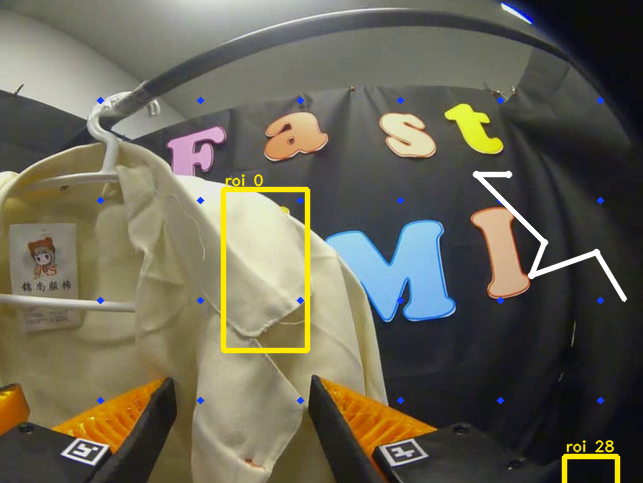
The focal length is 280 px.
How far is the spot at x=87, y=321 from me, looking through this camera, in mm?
142 mm.
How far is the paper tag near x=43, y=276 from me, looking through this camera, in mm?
115 mm.
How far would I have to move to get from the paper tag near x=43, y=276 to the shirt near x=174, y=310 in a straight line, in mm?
111 mm.
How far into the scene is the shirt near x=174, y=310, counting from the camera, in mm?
125 mm.
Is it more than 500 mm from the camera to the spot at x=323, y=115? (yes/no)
Yes.
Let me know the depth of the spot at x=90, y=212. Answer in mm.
148 mm.
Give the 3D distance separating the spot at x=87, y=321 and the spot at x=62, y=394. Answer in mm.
77 mm.
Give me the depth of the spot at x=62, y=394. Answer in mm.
107 mm.
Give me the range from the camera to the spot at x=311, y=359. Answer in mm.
150 mm.
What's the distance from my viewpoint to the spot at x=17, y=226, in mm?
98 mm.
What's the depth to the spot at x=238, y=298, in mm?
125 mm.
